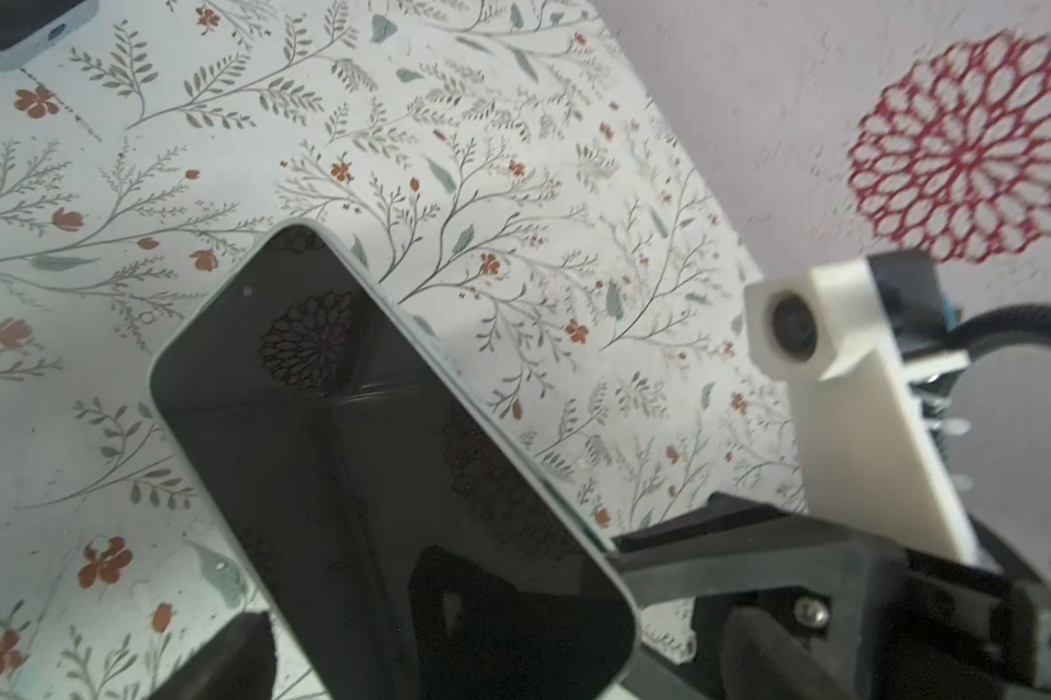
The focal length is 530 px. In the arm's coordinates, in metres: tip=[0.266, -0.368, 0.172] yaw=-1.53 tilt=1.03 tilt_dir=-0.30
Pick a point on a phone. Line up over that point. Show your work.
Phone: at (447, 593)
Spot straight below the gripper: (390, 642)
Error right in the image ≈ 0.010 m
Error up in the image ≈ 0.011 m
Image right, in the arm's axes = (cos(yaw), sin(yaw)) = (cos(-1.53), sin(-1.53)) = (0.041, -0.999)
Image up, in the arm's axes = (-sin(yaw), cos(yaw)) = (0.999, 0.041)
Move = error right * image right + error up * image up = 0.010 * (0.041, -0.999) + 0.011 * (0.999, 0.041) = (0.011, -0.010) m
New position = tip + move = (0.266, -0.368) + (0.011, -0.010) = (0.277, -0.378) m
Length of the move = sqrt(0.011^2 + (-0.010)^2) = 0.015 m
Lined up already (within 0.02 m)? 0.015 < 0.02, so yes
